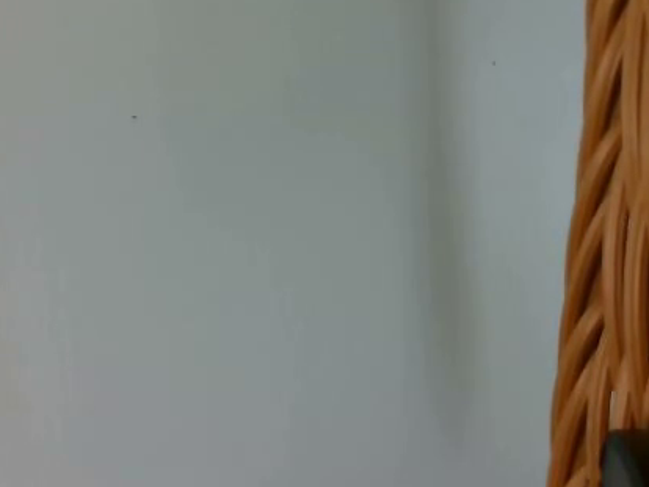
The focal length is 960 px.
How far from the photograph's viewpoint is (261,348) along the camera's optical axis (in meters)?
0.331

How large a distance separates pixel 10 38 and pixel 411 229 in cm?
15.2

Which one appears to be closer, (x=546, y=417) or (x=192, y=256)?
(x=192, y=256)

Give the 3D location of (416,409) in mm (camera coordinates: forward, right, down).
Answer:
(362, 34, 62)

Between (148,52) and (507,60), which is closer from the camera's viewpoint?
(148,52)

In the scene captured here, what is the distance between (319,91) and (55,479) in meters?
0.153

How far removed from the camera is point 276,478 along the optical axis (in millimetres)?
340

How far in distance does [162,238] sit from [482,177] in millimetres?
125

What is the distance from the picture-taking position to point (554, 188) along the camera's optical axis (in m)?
0.377

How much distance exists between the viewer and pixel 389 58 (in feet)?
1.112

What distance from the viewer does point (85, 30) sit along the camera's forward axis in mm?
293

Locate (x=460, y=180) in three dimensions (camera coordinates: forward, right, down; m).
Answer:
(0.358, 0.051, -0.023)

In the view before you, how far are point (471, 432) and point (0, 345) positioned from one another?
0.179 metres

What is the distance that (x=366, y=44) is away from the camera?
334mm

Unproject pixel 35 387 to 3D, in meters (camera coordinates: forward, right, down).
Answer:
(0.301, -0.090, 0.045)

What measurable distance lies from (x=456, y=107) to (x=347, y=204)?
56 mm

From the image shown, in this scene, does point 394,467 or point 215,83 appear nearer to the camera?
point 215,83

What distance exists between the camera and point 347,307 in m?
0.344

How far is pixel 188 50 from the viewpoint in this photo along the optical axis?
0.308 meters

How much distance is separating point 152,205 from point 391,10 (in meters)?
0.109

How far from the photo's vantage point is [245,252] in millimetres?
325
